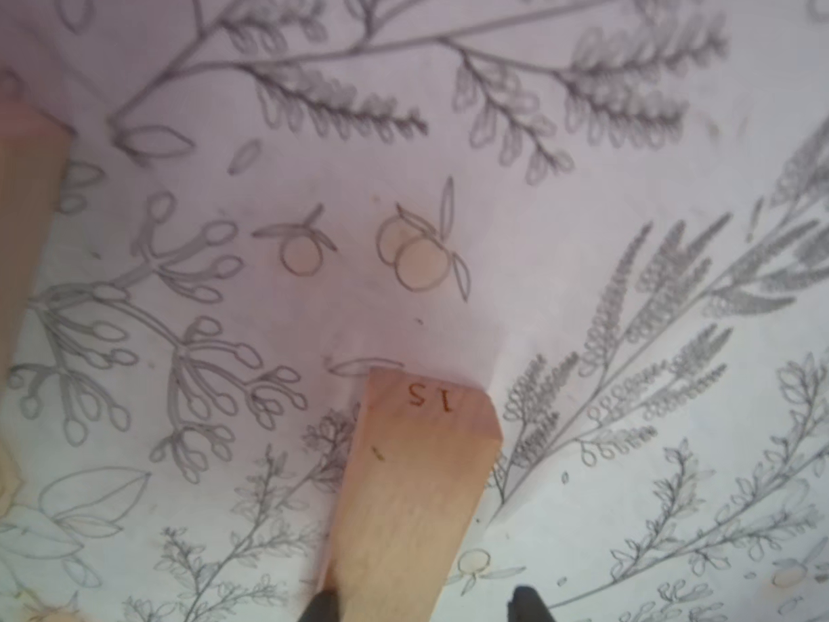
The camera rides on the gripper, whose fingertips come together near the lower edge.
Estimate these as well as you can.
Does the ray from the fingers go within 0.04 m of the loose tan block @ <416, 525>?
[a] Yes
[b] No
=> a
